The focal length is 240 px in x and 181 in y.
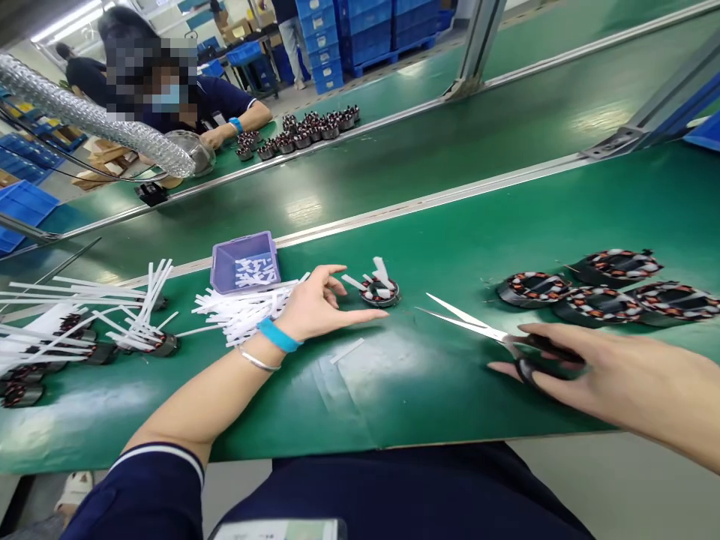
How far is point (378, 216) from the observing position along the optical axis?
0.483 metres

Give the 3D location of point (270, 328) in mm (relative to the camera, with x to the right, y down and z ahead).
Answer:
(-102, 91, 261)

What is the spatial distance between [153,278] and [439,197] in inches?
21.90

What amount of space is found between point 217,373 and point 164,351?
6.86 inches

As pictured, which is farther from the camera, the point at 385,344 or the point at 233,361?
the point at 385,344

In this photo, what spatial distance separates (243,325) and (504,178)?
546 mm

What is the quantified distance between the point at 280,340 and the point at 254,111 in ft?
3.608

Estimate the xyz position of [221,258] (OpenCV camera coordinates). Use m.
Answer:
(-0.253, -0.029, 0.390)

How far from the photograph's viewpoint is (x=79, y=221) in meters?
0.747

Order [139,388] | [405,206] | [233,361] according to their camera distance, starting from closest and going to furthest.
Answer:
[233,361] < [139,388] < [405,206]

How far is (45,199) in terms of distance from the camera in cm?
72.0

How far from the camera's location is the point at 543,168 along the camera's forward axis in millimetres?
516

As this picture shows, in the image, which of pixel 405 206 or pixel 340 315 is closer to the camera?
pixel 340 315

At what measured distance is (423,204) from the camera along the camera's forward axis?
493mm

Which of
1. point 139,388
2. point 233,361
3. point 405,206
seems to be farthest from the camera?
point 405,206

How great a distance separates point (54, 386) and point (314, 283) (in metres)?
0.580

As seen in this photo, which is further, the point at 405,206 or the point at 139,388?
the point at 405,206

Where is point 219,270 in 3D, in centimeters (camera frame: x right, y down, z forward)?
(-24.8, 0.2, 37.6)

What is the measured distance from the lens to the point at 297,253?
438 millimetres

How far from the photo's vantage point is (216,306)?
363 mm

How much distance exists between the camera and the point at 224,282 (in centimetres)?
37.7

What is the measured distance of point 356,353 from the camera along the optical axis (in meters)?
0.328

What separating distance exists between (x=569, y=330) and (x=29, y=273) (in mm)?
1385
